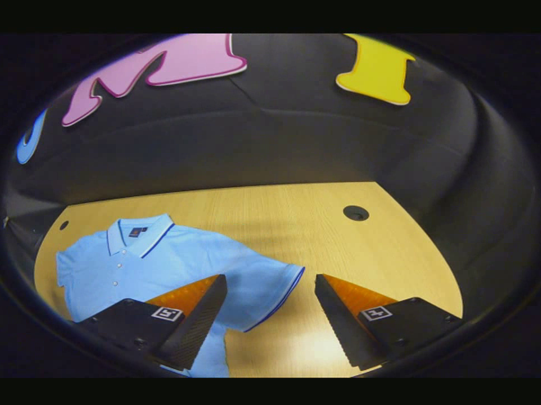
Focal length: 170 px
I want to know how far the wooden table seen at x=359, y=248 is from the camera.
Answer: 24.1 cm
I want to know how far the spot at x=305, y=306 is from the camera.
Answer: 16.8 cm
I want to know how far the spot at x=218, y=215 is from the camera.
Answer: 31.2 cm
I want to know how far the spot at x=245, y=245 is from the camera.
Answer: 25.3 cm
I want to know how far the shirt seen at x=173, y=264 is from the camera.
Answer: 21.0 cm
I want to know how far the spot at x=309, y=269 is from the camera.
Answer: 21.6 cm
